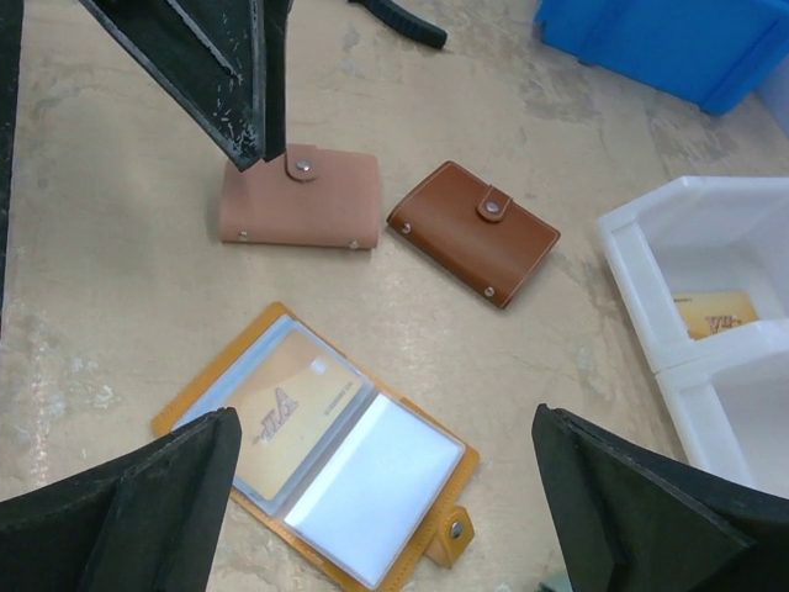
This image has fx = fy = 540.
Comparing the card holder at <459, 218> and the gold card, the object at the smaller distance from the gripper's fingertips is the gold card.
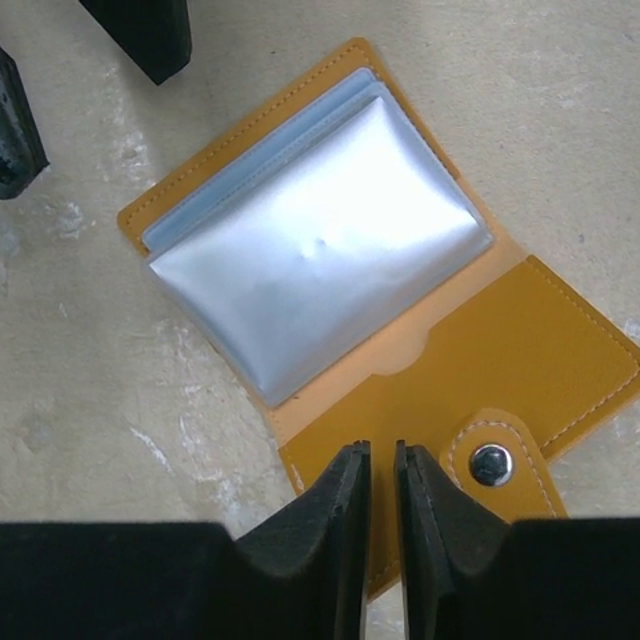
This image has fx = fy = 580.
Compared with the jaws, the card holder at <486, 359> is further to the right in the image.
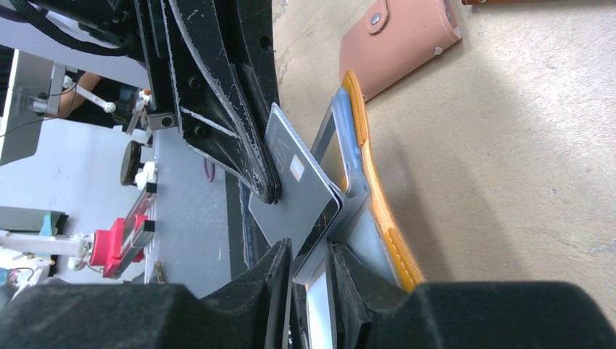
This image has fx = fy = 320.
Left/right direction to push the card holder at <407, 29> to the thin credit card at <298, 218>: left.
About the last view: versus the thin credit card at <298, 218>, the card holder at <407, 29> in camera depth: farther
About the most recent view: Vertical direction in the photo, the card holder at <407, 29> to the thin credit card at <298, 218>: down.
